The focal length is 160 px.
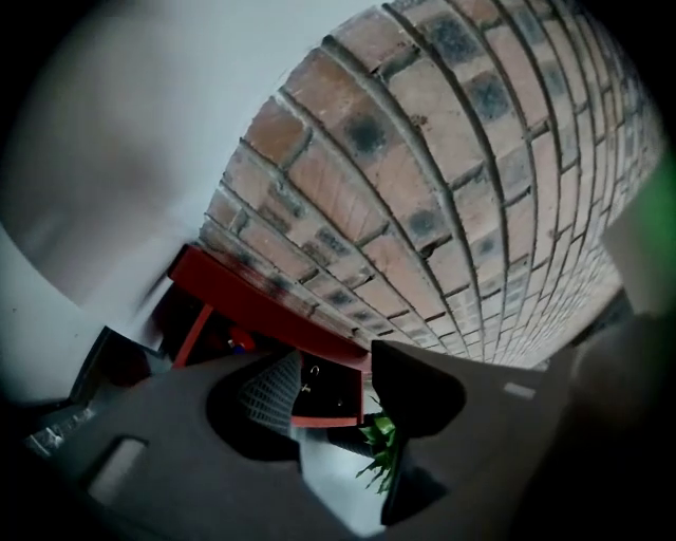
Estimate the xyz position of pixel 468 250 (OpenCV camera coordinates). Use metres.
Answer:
(0.185, -0.022, 0.188)

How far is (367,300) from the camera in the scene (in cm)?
28.0

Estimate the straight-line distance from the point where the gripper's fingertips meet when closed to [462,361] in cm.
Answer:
7.7

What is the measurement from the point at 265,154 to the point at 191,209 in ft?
0.405

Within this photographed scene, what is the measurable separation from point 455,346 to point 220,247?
26.83 inches

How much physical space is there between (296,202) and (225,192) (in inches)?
3.71

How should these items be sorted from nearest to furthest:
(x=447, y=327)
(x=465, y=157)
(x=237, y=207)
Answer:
(x=465, y=157), (x=237, y=207), (x=447, y=327)

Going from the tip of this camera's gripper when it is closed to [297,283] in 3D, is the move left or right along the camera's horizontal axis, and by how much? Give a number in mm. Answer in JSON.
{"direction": "left", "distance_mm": 75}

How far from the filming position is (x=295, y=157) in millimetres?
137

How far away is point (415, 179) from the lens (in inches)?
5.48

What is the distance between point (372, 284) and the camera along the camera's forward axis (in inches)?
9.85

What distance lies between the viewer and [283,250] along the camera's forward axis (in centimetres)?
22.0

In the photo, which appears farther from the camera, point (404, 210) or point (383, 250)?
point (383, 250)

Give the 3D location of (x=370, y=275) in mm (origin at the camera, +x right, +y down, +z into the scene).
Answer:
(50, 12, 236)

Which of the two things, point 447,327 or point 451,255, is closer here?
point 451,255

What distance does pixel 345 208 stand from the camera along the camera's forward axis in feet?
0.559

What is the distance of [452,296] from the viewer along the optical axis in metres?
0.253

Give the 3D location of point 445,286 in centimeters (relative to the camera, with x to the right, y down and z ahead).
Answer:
(18.2, 3.4, 23.9)

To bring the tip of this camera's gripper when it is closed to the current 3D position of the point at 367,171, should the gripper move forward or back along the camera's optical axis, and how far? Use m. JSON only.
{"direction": "forward", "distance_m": 0.031}

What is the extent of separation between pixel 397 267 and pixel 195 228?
1.018 ft

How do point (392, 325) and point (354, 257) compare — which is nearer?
point (354, 257)

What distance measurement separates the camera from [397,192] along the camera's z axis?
15.1cm

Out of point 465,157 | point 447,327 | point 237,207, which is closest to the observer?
point 465,157

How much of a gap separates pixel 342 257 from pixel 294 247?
0.223ft

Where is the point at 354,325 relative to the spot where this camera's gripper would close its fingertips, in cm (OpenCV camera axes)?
(3.2, 8.2, 24.2)

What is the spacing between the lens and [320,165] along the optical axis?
0.141 m

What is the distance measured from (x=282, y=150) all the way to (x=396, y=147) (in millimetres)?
109
